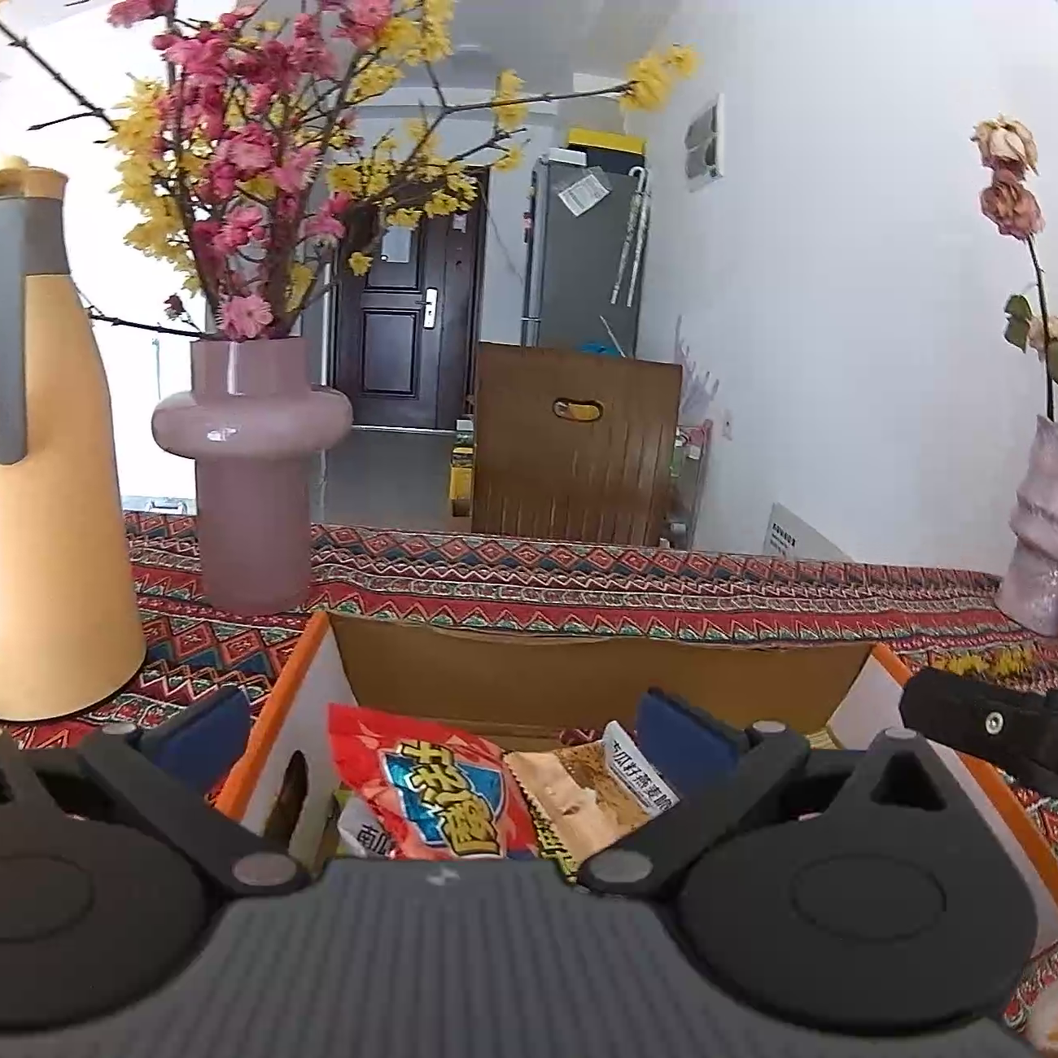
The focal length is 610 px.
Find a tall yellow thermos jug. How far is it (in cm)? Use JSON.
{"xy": [13, 489], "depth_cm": 24.6}
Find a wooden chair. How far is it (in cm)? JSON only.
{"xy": [574, 440], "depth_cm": 111.6}
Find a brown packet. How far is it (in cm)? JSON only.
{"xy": [583, 786], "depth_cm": 21.1}
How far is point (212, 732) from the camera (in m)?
0.114
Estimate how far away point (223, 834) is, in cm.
6.5
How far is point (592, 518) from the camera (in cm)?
116.0
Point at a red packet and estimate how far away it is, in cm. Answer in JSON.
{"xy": [436, 782], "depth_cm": 19.4}
